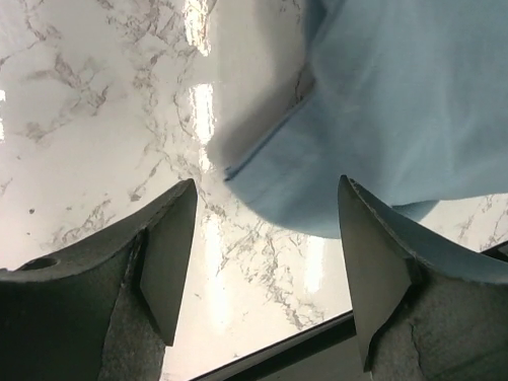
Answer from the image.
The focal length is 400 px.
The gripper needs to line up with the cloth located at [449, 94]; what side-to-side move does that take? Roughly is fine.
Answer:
Right 0.12 metres
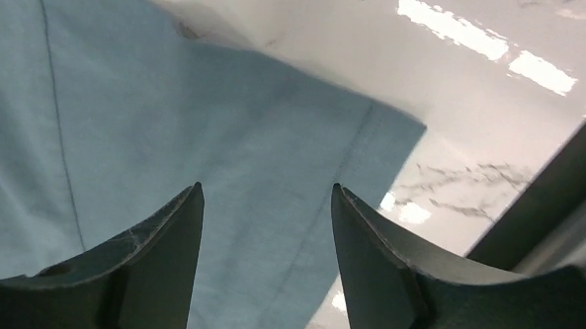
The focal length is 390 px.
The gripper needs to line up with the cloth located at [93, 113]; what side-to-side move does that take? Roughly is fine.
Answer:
Left 0.09 metres
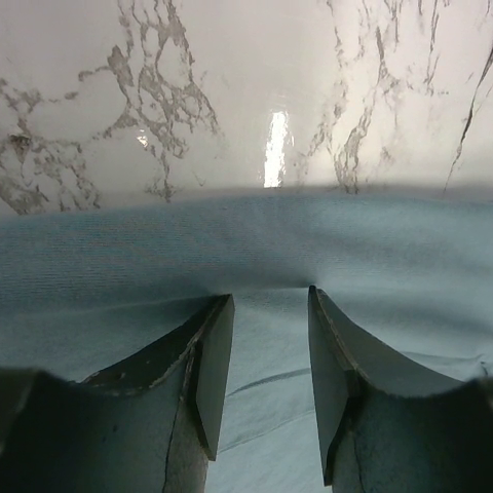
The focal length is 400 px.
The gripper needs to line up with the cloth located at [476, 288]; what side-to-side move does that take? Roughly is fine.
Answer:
Right 0.13 metres
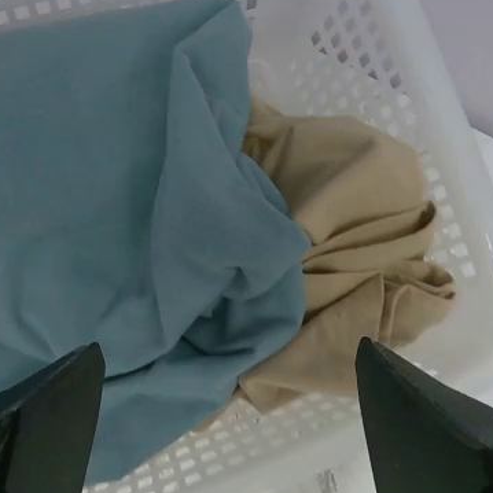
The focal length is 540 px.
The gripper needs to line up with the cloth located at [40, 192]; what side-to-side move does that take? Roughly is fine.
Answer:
Left 0.08 metres
